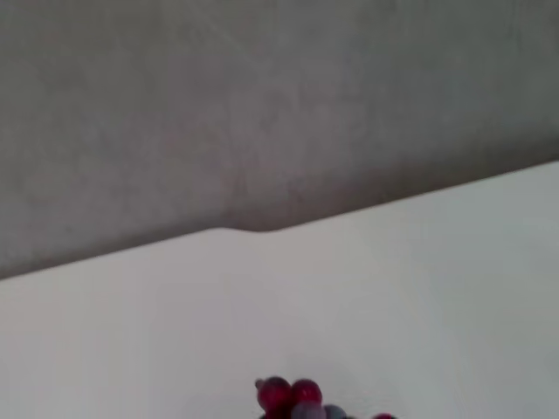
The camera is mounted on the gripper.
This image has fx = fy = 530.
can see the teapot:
nope
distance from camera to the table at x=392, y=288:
41 cm
